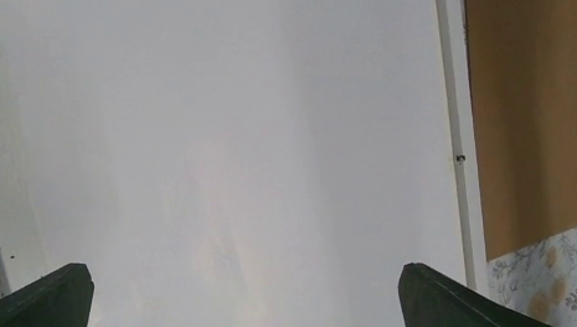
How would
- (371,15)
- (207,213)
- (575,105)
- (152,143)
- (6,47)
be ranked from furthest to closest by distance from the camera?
(575,105) → (371,15) → (207,213) → (152,143) → (6,47)

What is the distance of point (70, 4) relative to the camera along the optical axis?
0.862ft

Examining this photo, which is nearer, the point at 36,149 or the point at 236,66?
the point at 36,149

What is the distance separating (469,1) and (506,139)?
0.127 meters

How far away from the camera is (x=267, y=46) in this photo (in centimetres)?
33.6

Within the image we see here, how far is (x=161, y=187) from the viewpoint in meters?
0.291

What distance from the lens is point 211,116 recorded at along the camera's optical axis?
31.1 centimetres

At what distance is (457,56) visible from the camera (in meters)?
0.415

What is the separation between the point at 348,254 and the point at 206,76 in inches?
6.29

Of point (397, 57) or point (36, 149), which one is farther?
point (397, 57)

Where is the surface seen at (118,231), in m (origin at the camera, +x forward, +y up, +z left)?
(0.276, -0.036, 0.091)

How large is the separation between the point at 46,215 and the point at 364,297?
0.230 meters

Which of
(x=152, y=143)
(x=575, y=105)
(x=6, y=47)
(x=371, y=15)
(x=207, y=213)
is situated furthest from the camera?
(x=575, y=105)

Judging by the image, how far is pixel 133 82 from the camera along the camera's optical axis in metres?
0.282

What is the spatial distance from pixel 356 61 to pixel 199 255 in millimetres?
176

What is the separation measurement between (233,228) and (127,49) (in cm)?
11.9

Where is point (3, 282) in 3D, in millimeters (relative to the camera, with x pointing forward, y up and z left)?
(232, -54, 131)

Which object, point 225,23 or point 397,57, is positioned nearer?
point 225,23

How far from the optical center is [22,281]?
0.228m

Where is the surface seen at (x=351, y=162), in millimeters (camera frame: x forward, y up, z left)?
(379, 0, -44)

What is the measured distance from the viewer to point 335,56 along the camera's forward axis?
0.369 metres

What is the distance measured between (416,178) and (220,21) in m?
0.196

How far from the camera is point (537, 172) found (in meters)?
0.526
